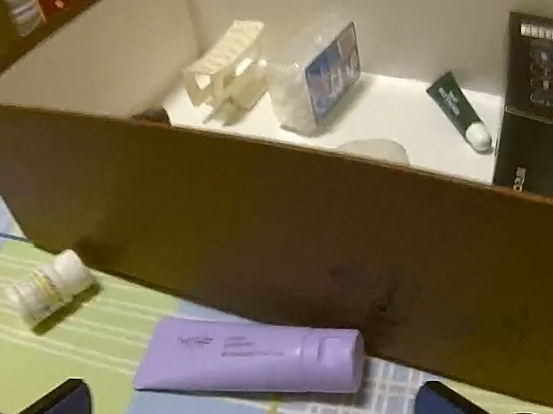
1. Which way, left or right in the image, would the green tube located at column 456, row 109 be shoved if the purple tube located at column 249, row 356 were pushed straight into it?
right
2. Held up as a printed transparency and seen from its reverse side, which side of the green tube located at column 456, row 109 would the white clip be on, right or left?
right
3. To swap the white clip and the tissue pack, which way should someone at the camera slide the tissue pack, left or right?
left
4. If the purple tube located at column 249, row 356 is towed to the right on screen, is it being pulled toward the small white pill bottle located at column 49, row 291?
no
5. Which is horizontally closer to the image's left edge, the small white pill bottle located at column 49, row 291 or the tissue pack?
the small white pill bottle
